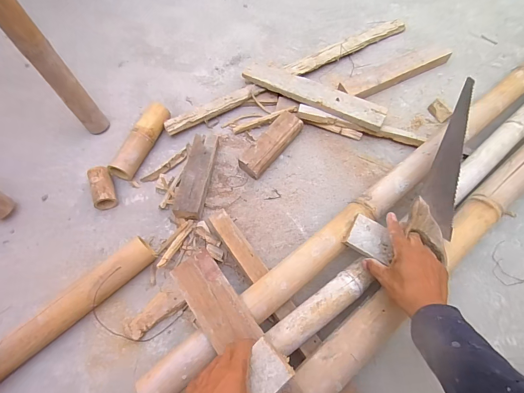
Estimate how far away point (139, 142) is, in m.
0.758
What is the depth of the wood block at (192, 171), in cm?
74.6
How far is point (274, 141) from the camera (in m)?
0.758
